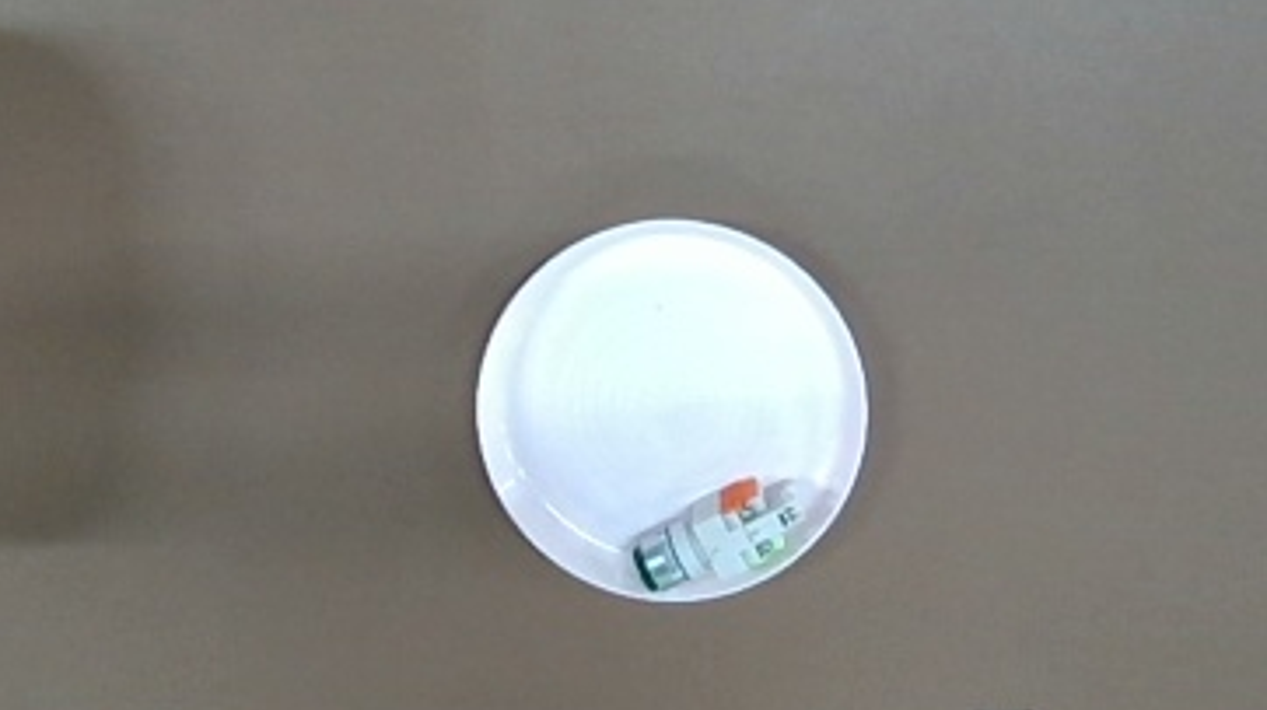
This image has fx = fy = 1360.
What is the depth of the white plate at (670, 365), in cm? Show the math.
Physical size ≈ 18.3 cm
Edge pixels: (536, 546), (806, 276)
Size in pixels = sqrt((806 - 536)^2 + (546 - 276)^2) = 382 px
Distance = focal length * physical size / size in pixels = 1360 * 18.3 / 382 = 65.2 cm
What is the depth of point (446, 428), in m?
0.663
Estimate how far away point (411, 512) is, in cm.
66.9
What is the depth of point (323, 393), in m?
0.664
